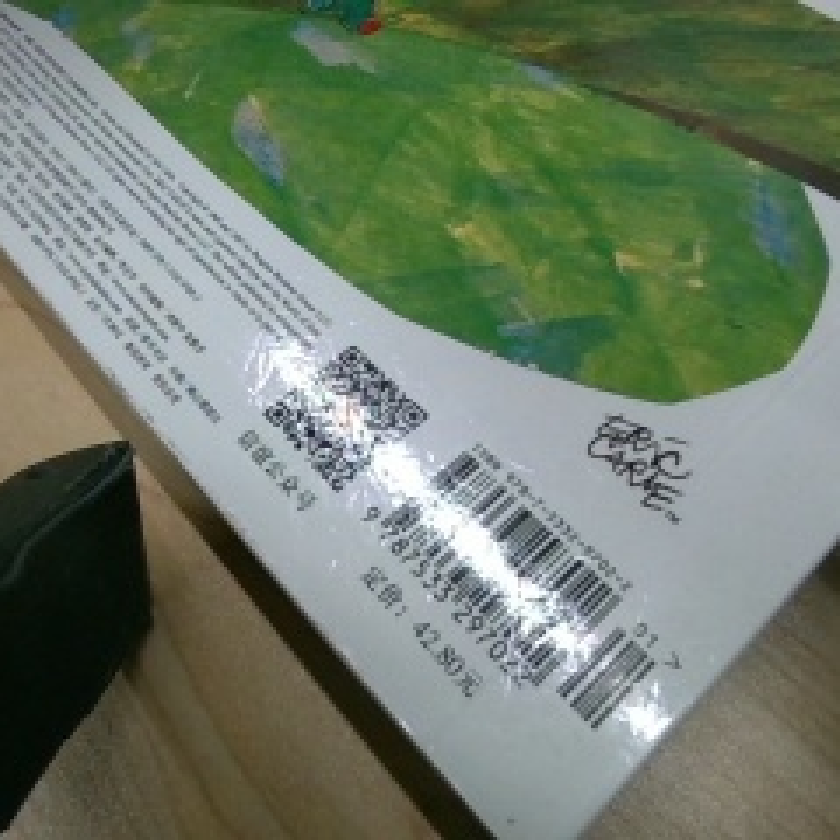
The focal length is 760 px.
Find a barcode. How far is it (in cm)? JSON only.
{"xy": [593, 691], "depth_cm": 8.2}
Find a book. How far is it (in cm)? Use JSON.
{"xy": [544, 281], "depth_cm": 11.0}
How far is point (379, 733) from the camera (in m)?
0.092
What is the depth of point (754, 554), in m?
0.089
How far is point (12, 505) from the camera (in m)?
0.072
